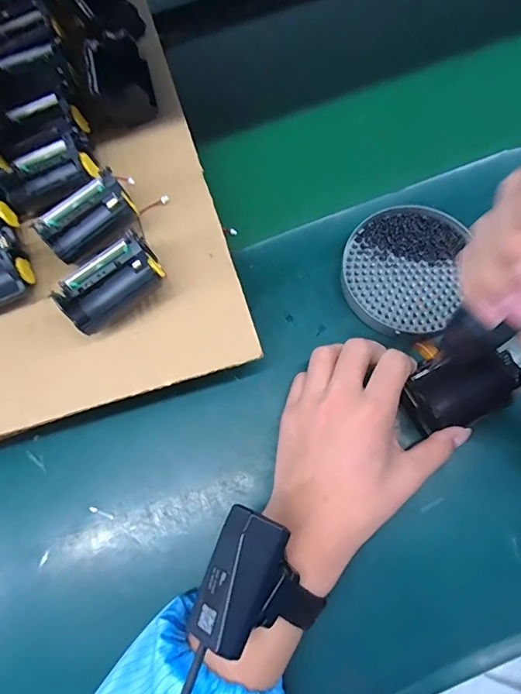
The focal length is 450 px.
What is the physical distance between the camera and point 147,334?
1.058 feet

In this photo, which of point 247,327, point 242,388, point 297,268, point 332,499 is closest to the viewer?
point 332,499

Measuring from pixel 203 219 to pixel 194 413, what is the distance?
0.509ft

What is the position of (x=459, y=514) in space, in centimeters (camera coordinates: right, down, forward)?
(14.6, 12.3, 32.8)

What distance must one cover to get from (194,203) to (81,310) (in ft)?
0.410

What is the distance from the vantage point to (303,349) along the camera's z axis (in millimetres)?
368

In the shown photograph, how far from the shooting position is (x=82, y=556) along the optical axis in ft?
1.098

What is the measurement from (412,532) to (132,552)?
21.0 centimetres

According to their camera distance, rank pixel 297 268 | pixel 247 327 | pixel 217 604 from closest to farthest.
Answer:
pixel 217 604 < pixel 247 327 < pixel 297 268

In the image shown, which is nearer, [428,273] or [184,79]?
[428,273]

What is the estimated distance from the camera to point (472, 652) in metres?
0.315

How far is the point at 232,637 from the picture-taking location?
22.6 centimetres

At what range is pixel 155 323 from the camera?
32.5 centimetres

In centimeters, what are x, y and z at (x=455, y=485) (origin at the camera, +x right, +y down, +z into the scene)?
(14.5, 10.3, 33.2)

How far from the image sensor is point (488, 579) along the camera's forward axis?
0.321 m

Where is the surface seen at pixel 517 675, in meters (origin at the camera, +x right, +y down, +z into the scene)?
(0.217, 0.278, 0.377)

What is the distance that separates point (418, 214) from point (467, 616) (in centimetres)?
31.5

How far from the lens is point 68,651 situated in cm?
33.1

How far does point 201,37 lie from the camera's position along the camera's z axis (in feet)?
1.753

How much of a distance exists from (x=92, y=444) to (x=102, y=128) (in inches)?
10.78

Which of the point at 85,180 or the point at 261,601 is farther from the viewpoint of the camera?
the point at 85,180

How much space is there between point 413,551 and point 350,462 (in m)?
0.111

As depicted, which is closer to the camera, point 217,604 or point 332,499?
point 217,604
